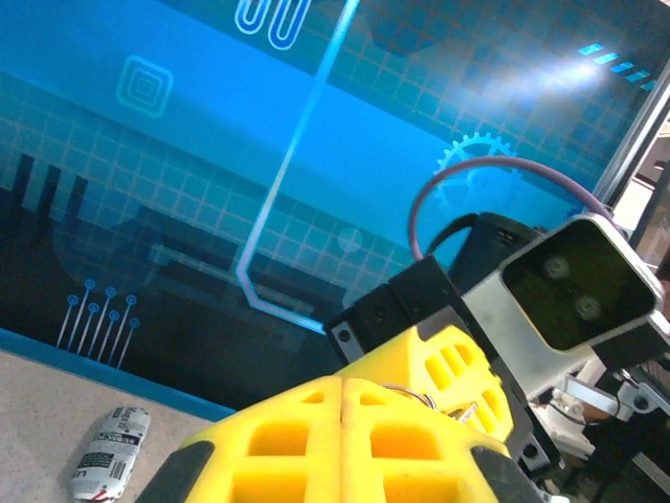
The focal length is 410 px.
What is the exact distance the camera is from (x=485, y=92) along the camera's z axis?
2.163ft

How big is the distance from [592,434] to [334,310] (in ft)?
3.455

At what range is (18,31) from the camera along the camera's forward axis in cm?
59.8

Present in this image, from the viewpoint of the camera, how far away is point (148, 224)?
0.678m

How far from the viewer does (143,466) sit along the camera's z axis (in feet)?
1.835

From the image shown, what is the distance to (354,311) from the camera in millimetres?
196

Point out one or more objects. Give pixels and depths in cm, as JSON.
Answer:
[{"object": "backdrop", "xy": [586, 73], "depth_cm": 66.2}]

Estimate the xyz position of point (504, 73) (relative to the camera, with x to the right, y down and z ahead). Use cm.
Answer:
(27.4, -28.6, 65.4)

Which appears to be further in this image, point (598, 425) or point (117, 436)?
point (598, 425)

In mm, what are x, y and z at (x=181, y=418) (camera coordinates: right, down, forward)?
(-256, 279, 675)

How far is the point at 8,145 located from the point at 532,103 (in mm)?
843

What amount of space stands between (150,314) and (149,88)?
0.376 m

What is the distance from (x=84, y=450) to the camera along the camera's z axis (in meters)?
0.546

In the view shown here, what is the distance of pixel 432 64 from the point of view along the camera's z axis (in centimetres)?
64.4

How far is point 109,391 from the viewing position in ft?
2.168

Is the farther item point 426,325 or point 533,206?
point 533,206

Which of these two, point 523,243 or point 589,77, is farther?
point 589,77

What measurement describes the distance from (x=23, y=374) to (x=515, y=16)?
3.101 feet
